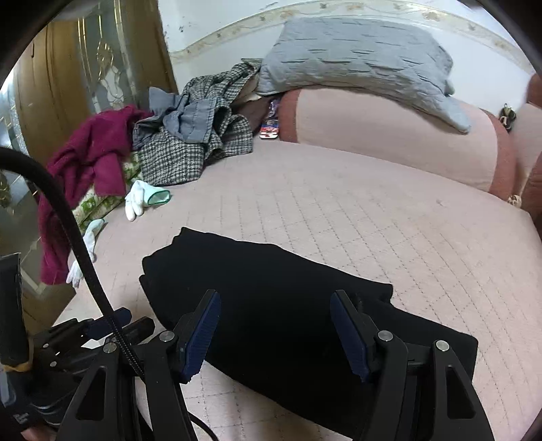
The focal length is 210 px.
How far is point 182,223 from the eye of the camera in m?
0.367

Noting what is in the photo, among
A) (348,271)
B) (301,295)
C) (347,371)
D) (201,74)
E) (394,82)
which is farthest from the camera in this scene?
(201,74)

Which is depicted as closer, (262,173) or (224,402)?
(224,402)

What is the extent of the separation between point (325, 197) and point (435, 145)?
36.6 centimetres

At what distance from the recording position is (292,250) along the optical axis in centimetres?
28.8

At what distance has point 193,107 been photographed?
49.1 cm

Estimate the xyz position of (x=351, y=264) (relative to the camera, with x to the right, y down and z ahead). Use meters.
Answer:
(0.103, 0.029, 0.256)

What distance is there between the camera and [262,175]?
1.489ft

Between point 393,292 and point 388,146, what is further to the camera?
point 388,146

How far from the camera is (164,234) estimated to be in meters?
0.350

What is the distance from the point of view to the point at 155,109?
0.470 m

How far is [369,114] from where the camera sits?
1.457 feet

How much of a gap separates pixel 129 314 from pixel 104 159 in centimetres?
45.8

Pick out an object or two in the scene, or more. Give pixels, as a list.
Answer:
- wooden door (68, 88)

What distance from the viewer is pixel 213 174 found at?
495 millimetres

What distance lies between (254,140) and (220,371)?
66.7 cm

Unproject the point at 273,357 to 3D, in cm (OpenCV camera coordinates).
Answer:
(0.1, 10.1, 16.4)

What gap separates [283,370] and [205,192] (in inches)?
15.15
